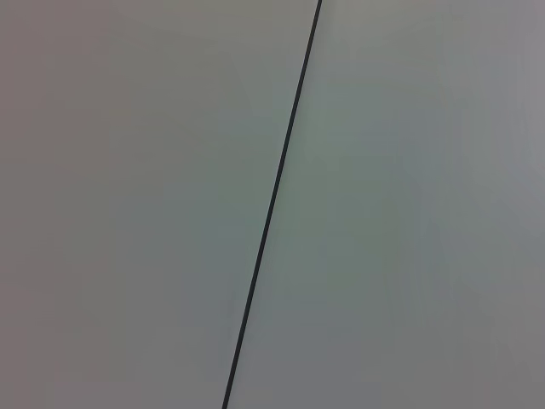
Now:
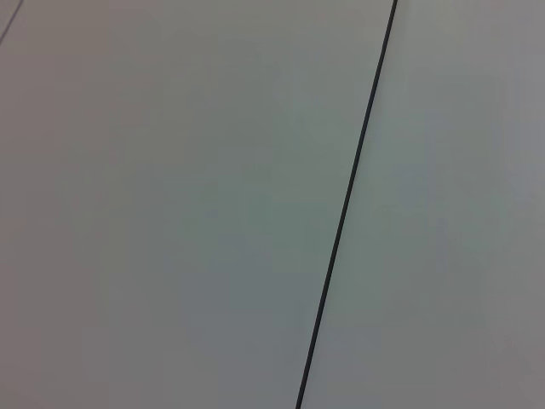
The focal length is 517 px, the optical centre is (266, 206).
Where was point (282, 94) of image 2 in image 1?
[208, 103]
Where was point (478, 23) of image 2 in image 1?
[391, 40]
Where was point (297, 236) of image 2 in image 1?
[222, 242]
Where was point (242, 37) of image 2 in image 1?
[168, 46]
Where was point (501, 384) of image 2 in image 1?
[412, 378]
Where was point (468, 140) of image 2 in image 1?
[382, 149]
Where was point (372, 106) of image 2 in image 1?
[294, 117]
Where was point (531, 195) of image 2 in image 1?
[438, 201]
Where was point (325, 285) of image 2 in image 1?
[250, 289]
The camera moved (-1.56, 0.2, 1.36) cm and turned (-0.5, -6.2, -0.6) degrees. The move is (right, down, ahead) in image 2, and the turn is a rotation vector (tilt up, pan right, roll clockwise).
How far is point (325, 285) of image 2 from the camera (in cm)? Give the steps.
Match in image 1: (250, 289)
Lens distortion: small
Without the rotation = (250, 289) rotated by (0.5, 6.2, 0.6) degrees = (305, 285)
Disparity in x = 305 - 325 = -20 px
Pixels from centre = 305 - 266 = 39 px
Depth = (focal length × move right - pixels from centre × move ahead) / disparity = (517 × (-1.56) - 39 × 1.36) / (-20) = (-806.52 - 53.04) / (-20) = -859.56 / (-20) = 43.0 cm
